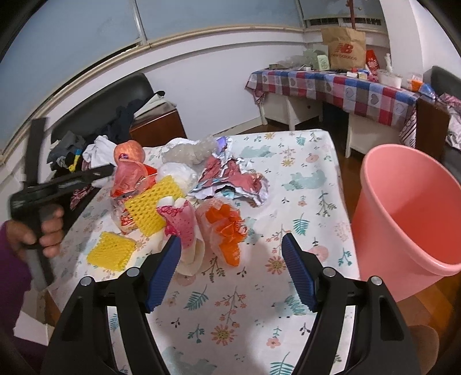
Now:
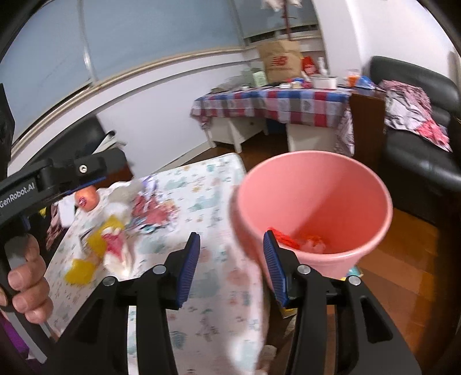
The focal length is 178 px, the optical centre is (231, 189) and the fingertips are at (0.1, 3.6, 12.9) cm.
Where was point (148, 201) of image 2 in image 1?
[223, 168]
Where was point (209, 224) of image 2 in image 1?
[318, 211]
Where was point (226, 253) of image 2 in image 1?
[351, 255]
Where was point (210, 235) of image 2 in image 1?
[323, 225]
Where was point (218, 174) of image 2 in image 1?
[313, 149]
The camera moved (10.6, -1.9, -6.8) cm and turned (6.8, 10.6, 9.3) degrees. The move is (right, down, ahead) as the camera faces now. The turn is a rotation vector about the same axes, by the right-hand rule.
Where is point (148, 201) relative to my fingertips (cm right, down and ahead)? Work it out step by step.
In image 1: (223, 168)
Lens distortion: too large to triangulate
Depth ≈ 33.3 cm
Right of the camera ≈ -16.9 cm
Down from the camera ≈ 2.4 cm
From the fingertips = (right, down, depth) − fingertips = (-16.9, 2.4, 33.3) − (0.1, 3.6, 12.9) = (-17.0, -1.2, 20.4) cm
Would the fingertips close on that exact spot? no
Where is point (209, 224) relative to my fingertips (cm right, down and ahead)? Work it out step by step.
In image 1: (318, 211)
Lens distortion: too large to triangulate
Depth ≈ 27.5 cm
Right of the camera = (x − centre x) × depth / focal length = (209 − 231) × 27.5 / 178 = -3.4 cm
Down from the camera = (y − centre y) × depth / focal length = (224 − 189) × 27.5 / 178 = 5.4 cm
From the fingertips = (right, down, depth) − fingertips = (-3.4, 5.4, 27.5) − (0.1, 3.6, 12.9) = (-3.5, 1.8, 14.6) cm
Would the fingertips close on that exact spot? no
